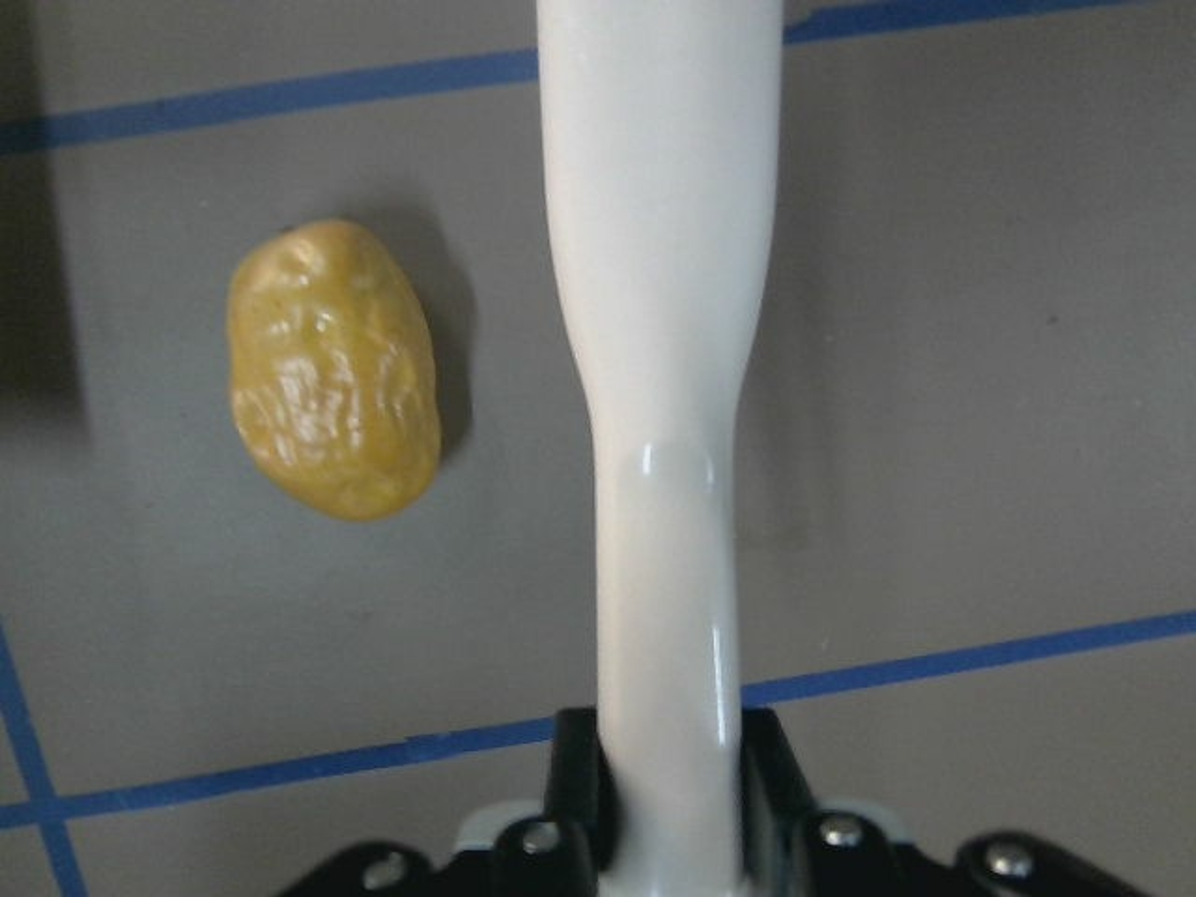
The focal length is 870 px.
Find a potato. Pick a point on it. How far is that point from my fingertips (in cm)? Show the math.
Where the fingertips would meet: at (666, 763), depth ≈ 16.0 cm
Potato: at (329, 344), depth ≈ 24.0 cm
Ahead = object depth − fingertip depth = 24.0 − 16.0 = 8.0 cm
Right of the fingertips ≈ -8.7 cm
Down from the fingertips ≈ -8.7 cm
Total distance = √(ahead² + right² + down²) = √(8.0² + (-8.7)² + (-8.7)²) = 14.7 cm
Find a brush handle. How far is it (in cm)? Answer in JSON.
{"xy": [658, 88], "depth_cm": 14.6}
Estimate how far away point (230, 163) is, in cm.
27.5
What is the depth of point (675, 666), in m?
0.14
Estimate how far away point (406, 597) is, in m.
0.31
